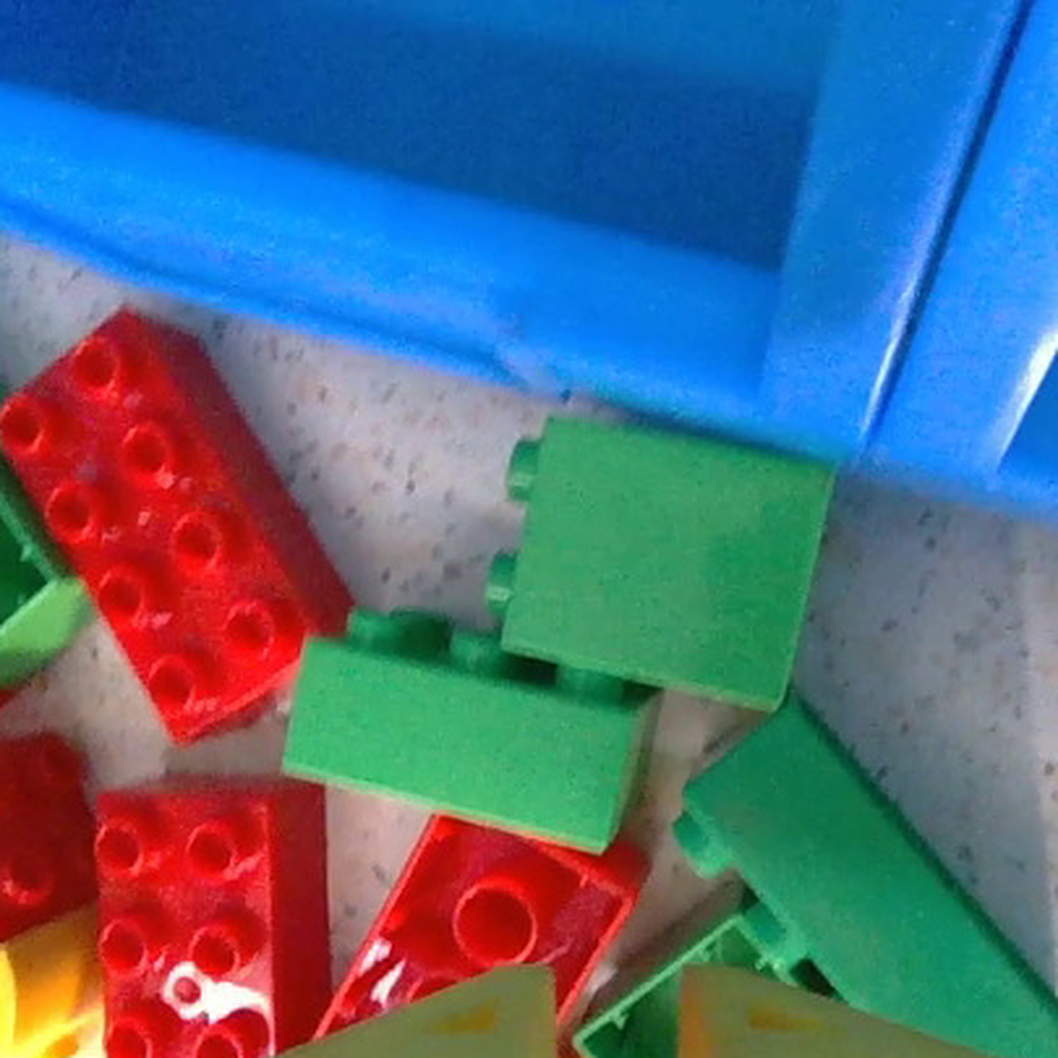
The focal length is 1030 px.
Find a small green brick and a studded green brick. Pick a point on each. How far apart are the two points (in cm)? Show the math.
Small green brick: pixel (659, 573), depth ≈ 13.3 cm
Studded green brick: pixel (416, 706), depth ≈ 14.0 cm
Gap across the image ≈ 3.7 cm
Depth gap = 14.0 − 13.3 = 0.7 cm
Total distance = √(gap across the image² + depth gap²) = √(3.7² + 0.7²) = 3.8 cm
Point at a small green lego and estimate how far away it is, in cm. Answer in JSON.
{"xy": [630, 1033], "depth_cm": 15.0}
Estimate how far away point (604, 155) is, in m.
0.159
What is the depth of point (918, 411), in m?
0.097
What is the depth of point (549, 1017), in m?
0.080
